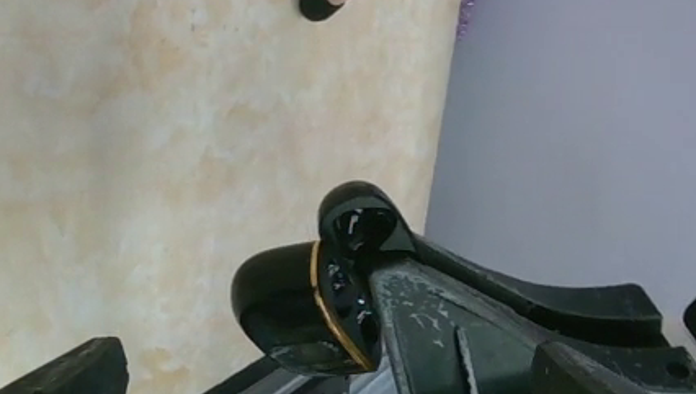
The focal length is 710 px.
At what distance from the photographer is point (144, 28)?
0.330m

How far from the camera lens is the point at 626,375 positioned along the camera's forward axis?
0.761 ft

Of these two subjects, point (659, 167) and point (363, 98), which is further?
point (659, 167)

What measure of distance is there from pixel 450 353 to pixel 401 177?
1.373 feet

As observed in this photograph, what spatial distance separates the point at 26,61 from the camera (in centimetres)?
27.9

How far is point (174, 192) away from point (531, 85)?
442 millimetres

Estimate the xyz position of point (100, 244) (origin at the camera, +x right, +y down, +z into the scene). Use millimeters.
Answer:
(-119, 23, 333)

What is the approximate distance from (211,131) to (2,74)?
132mm

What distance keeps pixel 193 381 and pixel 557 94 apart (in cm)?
45.2

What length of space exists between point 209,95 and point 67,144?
0.312 ft

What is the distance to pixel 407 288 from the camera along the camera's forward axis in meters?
0.210

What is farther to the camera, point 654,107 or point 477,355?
point 654,107

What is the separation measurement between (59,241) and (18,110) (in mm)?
62

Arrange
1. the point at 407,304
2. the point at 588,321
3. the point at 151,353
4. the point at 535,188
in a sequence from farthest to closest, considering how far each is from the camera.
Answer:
the point at 535,188 → the point at 151,353 → the point at 588,321 → the point at 407,304

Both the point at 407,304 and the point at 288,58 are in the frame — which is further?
the point at 288,58

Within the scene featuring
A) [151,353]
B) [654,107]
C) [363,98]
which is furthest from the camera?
[654,107]

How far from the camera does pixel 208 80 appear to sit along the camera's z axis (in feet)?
1.240

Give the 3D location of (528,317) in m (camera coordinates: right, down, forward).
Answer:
(0.063, 0.043, 0.247)

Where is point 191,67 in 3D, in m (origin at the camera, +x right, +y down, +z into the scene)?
(-0.080, -0.065, 0.364)

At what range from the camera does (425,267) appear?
21.2 cm

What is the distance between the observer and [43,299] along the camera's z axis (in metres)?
0.310

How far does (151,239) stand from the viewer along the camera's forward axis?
36.3 cm

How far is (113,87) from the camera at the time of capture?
321mm
